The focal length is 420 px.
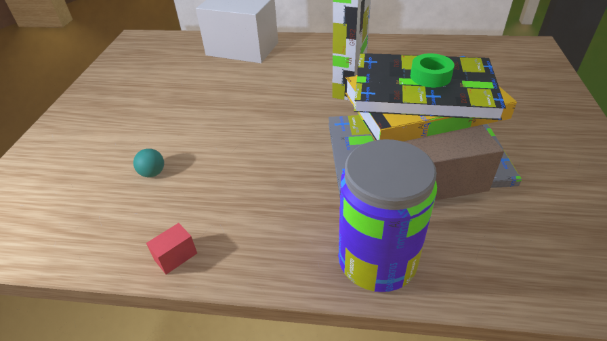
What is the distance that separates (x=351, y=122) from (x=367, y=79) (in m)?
0.126

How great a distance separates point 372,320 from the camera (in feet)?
1.440

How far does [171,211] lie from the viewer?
0.552m

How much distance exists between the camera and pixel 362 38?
2.242 feet

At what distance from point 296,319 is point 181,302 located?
0.416 ft

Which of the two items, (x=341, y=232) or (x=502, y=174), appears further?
(x=502, y=174)

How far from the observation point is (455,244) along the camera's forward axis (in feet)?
1.628

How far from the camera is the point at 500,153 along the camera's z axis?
1.619 ft

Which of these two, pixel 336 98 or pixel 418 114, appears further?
pixel 336 98

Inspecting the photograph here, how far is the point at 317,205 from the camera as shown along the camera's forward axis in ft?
1.804

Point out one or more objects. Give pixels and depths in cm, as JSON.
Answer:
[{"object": "book", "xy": [409, 97], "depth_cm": 50.3}, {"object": "box", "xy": [238, 28], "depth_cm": 79.2}, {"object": "jar", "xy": [385, 213], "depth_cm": 36.7}]

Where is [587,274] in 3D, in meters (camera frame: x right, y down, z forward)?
(0.310, 0.114, 0.460)

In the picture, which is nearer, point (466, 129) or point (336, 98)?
point (466, 129)

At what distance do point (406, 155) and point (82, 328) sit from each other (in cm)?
117.1

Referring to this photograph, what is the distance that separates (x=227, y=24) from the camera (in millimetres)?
793

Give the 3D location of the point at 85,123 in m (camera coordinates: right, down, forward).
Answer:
(-0.365, -0.079, 0.704)

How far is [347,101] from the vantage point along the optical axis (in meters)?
0.720

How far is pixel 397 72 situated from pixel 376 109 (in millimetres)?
74
